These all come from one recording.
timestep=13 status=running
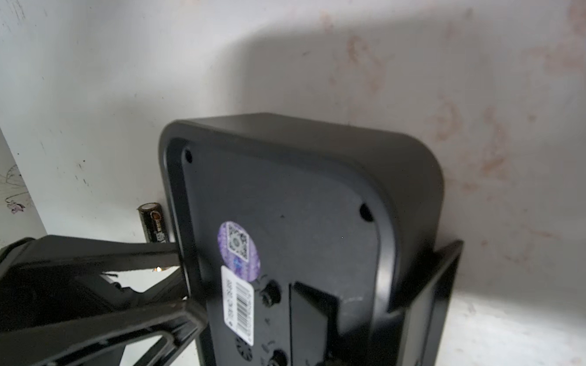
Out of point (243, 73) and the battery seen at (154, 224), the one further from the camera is the battery seen at (154, 224).
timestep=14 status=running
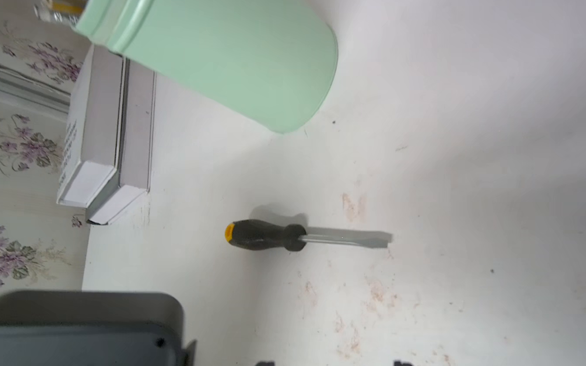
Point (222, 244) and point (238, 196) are 51mm apart.
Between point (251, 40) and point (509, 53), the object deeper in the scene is point (251, 40).
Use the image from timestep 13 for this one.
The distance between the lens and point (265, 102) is 130mm.
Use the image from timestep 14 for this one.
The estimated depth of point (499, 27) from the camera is 170mm.
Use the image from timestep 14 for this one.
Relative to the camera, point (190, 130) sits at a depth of 435mm.
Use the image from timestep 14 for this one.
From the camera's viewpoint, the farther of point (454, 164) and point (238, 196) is point (238, 196).
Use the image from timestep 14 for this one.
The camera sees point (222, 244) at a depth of 324mm.
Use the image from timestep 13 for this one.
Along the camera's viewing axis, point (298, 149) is 76mm out.
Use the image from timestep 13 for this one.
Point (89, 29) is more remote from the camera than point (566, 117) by 155mm.
